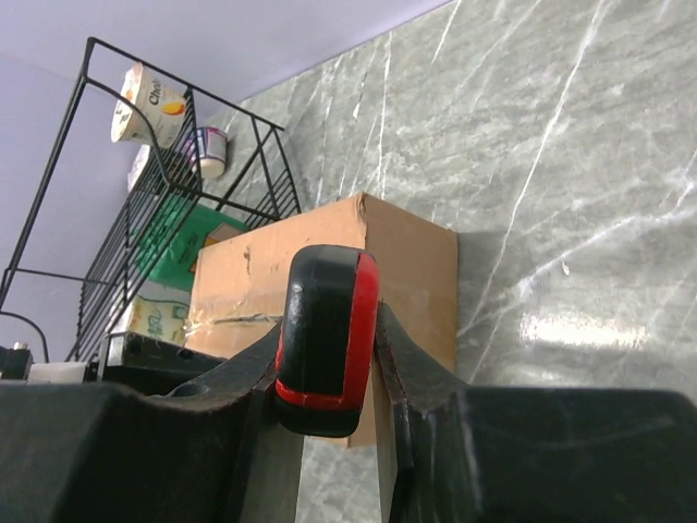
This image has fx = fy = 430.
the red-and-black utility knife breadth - 2 centimetres
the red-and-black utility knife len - 4 centimetres
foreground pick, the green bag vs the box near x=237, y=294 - The box
